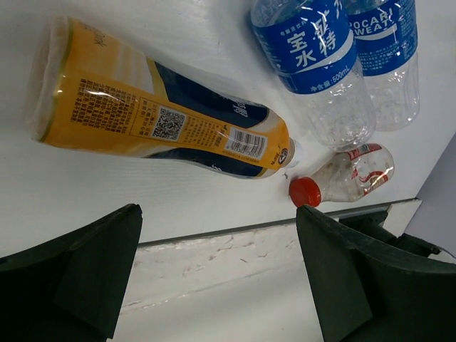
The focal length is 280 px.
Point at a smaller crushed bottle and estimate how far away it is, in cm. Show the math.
Pixel: (355, 172)
Edge pixels: (330, 159), (355, 200)
Apparent size = sqrt((355 - 330)^2 + (200 - 159)^2) = 48 px
Actual size: about 6.6 cm
Distance from the camera = focal length * actual size / apparent size = 280 * 6.6 / 48 = 38.5 cm
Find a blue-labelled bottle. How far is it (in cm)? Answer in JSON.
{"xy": [306, 38], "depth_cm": 18.4}
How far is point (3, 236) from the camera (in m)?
0.192
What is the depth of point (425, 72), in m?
0.414
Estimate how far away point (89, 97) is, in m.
0.119
